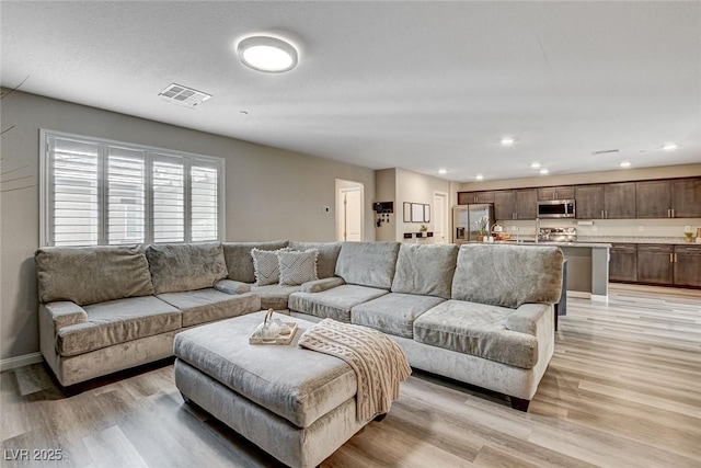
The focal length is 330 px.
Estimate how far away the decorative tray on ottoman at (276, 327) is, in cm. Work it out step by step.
Edges: (252, 332), (297, 331)
Physical span: about 26.6 cm
Apparent span = sqrt((297 - 252)^2 + (332 - 331)^2) = 45 px
Distance = focal length * physical span / apparent span = 330 * 26.6 / 45 = 195.1 cm
